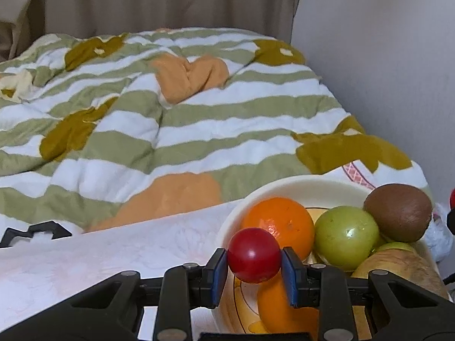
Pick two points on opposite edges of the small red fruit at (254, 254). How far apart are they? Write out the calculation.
True size ~ 3.1 cm
Opposite edges: (254, 227), (254, 283)
Size in pixels = 283 - 227 = 56 px
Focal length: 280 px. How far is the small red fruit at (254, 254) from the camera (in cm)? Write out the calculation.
Depth = focal length * true size / size in pixels = 280 * 3.1 / 56 = 15.5 cm
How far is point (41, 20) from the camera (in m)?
0.737
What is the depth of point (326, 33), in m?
0.922
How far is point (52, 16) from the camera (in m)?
0.757
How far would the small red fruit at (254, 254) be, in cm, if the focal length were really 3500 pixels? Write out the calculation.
Depth = focal length * true size / size in pixels = 3500 * 3.1 / 56 = 193.8 cm
